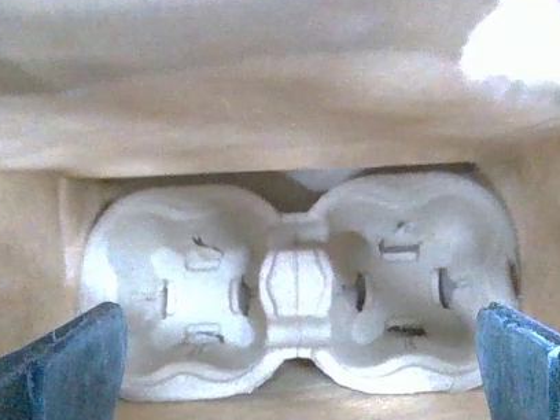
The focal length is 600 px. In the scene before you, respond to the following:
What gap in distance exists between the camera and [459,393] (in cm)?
26.6

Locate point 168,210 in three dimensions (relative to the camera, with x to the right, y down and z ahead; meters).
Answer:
(-0.058, 0.001, 0.313)

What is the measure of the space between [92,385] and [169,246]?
19.0 cm

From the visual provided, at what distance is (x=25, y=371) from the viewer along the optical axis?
98 millimetres

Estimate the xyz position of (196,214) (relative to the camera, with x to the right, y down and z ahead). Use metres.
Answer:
(-0.043, 0.003, 0.314)

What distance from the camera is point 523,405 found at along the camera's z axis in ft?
0.370

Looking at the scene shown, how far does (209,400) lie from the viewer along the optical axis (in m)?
0.275

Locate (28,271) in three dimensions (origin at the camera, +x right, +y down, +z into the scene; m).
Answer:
(-0.101, 0.025, 0.242)

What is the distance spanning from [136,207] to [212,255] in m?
0.046

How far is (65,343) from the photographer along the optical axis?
0.113 m

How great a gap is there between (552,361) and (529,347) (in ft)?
0.036

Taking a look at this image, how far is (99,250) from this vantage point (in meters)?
0.299

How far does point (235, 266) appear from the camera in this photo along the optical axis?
12.23 inches

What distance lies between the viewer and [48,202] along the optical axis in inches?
10.45

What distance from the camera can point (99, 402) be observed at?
5.06 inches

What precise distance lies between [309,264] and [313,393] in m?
0.063

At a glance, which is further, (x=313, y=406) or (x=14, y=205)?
(x=313, y=406)

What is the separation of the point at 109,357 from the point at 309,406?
148mm

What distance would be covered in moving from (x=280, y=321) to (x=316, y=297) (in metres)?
0.021
